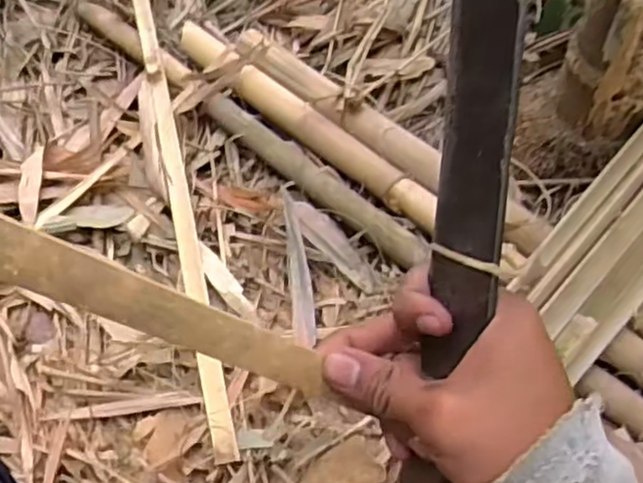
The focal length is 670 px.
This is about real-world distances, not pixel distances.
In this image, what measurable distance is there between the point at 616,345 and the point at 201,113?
0.577 metres

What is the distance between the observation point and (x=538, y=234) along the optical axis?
2.505 feet

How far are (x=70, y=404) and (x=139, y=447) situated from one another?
3.75 inches

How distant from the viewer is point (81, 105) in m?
0.929

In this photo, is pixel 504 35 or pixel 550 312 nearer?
pixel 504 35

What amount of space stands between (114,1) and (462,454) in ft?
3.017

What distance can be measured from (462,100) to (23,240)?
0.563 feet

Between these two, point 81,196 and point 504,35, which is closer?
point 504,35

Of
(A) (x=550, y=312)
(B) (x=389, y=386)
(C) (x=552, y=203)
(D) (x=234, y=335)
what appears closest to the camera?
(D) (x=234, y=335)

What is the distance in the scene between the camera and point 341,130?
34.45 inches

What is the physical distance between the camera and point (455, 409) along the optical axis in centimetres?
25.1

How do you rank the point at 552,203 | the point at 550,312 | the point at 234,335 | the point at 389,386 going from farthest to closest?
the point at 552,203
the point at 550,312
the point at 389,386
the point at 234,335

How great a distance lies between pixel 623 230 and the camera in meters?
0.722

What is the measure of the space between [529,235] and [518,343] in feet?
1.743

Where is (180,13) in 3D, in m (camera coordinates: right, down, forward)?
(-0.213, -0.343, 1.024)

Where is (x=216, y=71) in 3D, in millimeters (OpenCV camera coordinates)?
(-141, -226, 906)

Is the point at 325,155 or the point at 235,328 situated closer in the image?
the point at 235,328

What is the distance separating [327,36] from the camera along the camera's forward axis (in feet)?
3.357

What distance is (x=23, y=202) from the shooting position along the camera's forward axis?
80.2cm

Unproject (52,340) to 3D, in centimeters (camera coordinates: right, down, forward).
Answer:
(-30.4, 11.2, 74.4)

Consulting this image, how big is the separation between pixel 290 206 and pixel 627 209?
0.365 m

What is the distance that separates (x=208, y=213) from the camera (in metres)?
0.842

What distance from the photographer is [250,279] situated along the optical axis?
0.791 m
